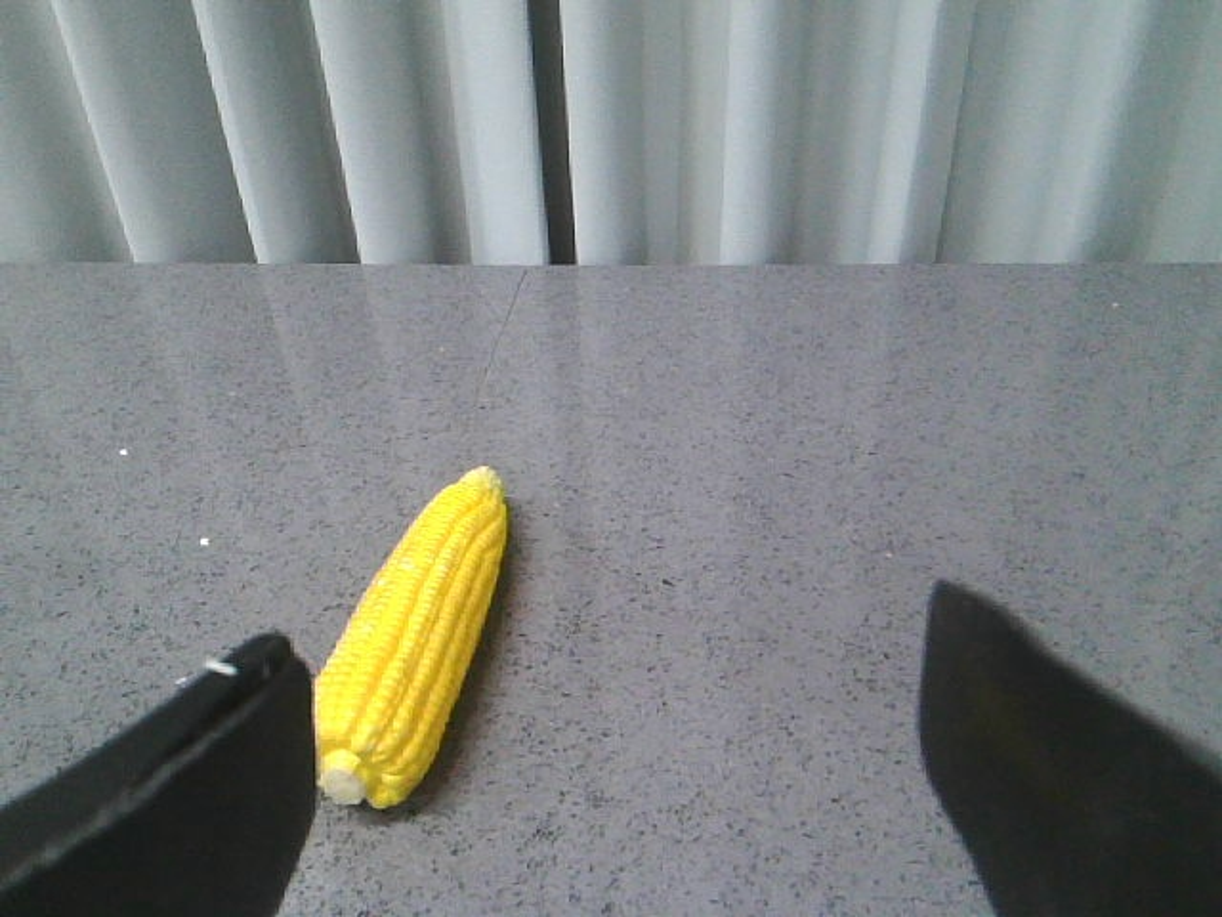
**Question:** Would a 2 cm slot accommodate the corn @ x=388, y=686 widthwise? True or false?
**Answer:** False

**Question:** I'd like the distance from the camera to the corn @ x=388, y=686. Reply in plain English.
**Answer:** From the viewpoint of this photo, the corn @ x=388, y=686 is 33.1 cm away.

